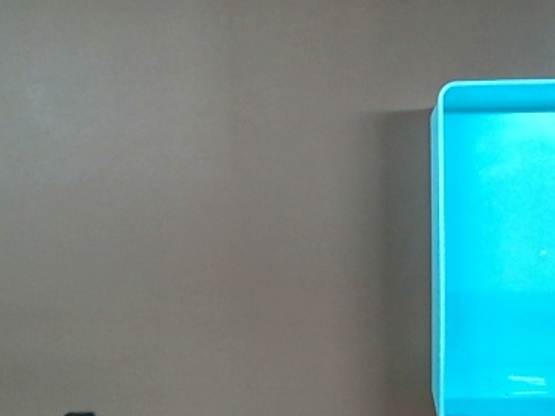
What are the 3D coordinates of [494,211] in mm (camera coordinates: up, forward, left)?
(-3, 584, -220)

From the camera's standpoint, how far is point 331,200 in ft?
1.97

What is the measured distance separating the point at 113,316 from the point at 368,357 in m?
0.27

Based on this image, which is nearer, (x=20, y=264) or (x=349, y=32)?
(x=349, y=32)

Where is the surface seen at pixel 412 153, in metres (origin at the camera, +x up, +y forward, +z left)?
(0.055, 0.591, -0.137)

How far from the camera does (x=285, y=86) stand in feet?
1.97

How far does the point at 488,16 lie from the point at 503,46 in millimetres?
34

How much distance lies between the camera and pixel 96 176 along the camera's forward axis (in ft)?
2.05

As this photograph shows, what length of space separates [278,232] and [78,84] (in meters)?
0.26

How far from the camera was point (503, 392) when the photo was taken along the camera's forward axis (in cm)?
59.2

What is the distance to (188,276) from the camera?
0.62 meters

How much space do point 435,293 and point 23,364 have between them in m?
0.44

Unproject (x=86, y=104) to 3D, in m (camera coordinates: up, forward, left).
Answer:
(0.106, 0.621, 0.196)

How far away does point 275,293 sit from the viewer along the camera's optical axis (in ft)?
2.01

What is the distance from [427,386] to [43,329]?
0.41 metres

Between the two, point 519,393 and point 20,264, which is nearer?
point 519,393

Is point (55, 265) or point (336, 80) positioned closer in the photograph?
point (336, 80)

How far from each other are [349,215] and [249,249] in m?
0.11

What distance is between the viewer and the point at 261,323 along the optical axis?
61.5 centimetres

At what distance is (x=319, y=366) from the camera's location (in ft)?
2.00

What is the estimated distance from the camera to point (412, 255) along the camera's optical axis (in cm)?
59.6
